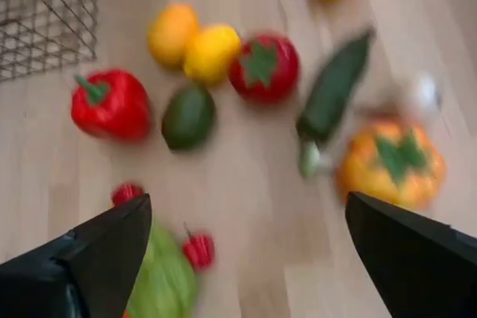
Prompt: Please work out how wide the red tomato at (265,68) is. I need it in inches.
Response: approx. 2.4 inches

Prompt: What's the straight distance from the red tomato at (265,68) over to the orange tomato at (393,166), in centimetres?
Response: approx. 13.6 centimetres

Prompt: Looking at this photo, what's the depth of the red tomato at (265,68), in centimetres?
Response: approx. 26.9 centimetres

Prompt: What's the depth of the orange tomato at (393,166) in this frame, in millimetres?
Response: approx. 222 millimetres

